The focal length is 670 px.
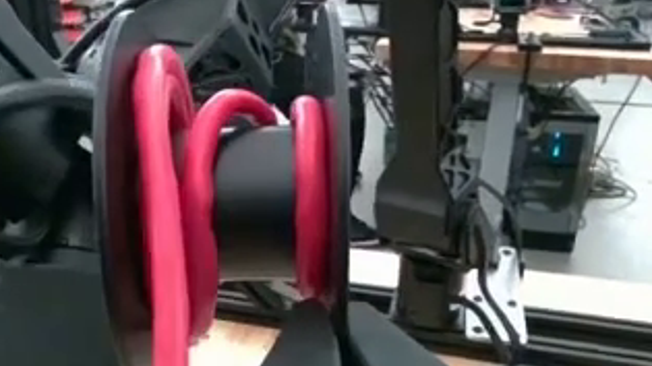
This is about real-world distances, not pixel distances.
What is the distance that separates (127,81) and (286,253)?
0.038 m

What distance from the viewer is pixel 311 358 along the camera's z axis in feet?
0.265

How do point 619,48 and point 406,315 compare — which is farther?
point 619,48

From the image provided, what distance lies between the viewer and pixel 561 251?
8.729 feet

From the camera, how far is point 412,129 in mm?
517

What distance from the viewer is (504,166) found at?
2324mm

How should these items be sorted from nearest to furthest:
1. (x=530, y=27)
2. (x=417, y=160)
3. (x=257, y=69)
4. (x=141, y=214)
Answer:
(x=141, y=214), (x=257, y=69), (x=417, y=160), (x=530, y=27)

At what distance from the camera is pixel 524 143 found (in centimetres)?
246.5

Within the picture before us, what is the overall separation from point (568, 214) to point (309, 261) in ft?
8.792

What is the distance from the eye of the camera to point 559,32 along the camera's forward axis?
7.249 feet

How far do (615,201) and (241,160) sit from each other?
10.897 feet

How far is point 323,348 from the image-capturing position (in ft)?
0.275

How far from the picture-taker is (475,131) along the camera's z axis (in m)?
2.353

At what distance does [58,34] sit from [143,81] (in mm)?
535

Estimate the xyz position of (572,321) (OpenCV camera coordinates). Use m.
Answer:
(0.219, 0.125, 0.617)

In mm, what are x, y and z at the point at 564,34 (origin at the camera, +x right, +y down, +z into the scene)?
(727, -456, 2176)

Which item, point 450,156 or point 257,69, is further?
point 450,156

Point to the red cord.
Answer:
(164, 166)
